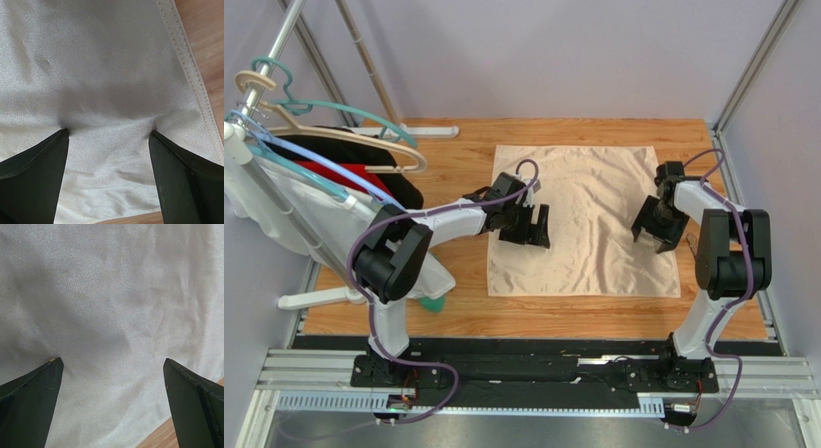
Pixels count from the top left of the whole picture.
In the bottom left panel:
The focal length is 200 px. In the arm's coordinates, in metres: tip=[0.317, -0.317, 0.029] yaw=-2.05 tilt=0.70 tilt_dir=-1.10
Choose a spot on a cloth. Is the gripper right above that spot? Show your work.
Cloth: at (112, 363)
Going straight down, the gripper lands at: (100, 354)
Offset right in the picture ≈ 0.012 m
Offset up in the picture ≈ -0.011 m
Picture right, in the arm's axes = (cos(yaw), sin(yaw)) = (cos(-2.05), sin(-2.05)) = (-0.461, -0.887)
Picture up, in the arm's axes = (-sin(yaw), cos(yaw)) = (0.887, -0.461)
Move = offset right × picture right + offset up × picture up = 0.012 × (-0.461, -0.887) + (-0.011) × (0.887, -0.461) = (-0.015, -0.006) m
New position = tip + move = (0.317, -0.317) + (-0.015, -0.006) = (0.302, -0.323) m
Length of the move = √((-0.015)² + (-0.006)²) = 0.016 m
Lined up (within 0.02 m)? 0.016 < 0.02, so yes
